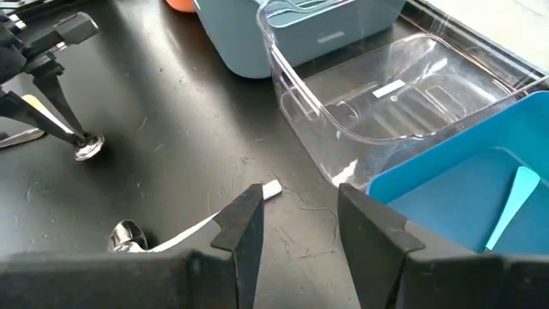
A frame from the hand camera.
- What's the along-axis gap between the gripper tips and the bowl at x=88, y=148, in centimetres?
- About 18.7 cm.
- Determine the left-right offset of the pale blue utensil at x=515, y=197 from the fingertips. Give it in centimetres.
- 19.8 cm to the right to line up with the pale blue utensil at x=515, y=197.
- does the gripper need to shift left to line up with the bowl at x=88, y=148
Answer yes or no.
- Yes
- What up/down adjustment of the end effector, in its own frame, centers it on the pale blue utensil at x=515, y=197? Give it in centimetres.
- The TCP, moving up or down in the end effector's frame to center on the pale blue utensil at x=515, y=197, needs to go 6.3 cm down.
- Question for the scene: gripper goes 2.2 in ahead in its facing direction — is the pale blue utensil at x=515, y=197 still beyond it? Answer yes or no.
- Yes
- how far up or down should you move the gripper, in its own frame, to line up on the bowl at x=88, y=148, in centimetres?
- The up/down move of the end effector in its own frame that lines it up with the bowl at x=88, y=148 is 4.3 cm down.
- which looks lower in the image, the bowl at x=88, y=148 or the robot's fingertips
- The robot's fingertips are lower in the image.
